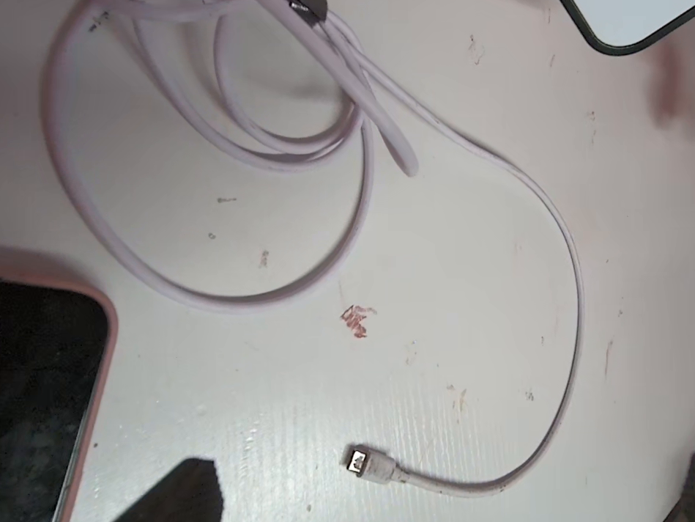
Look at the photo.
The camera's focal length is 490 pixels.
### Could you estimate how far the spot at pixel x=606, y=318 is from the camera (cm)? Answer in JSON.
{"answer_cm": 35.2}

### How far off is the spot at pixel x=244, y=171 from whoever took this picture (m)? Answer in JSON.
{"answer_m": 0.196}

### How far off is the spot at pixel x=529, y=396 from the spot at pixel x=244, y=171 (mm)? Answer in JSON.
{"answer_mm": 213}

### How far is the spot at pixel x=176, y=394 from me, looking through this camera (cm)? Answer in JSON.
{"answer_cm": 18.8}

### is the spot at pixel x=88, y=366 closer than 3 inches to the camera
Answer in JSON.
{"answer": false}

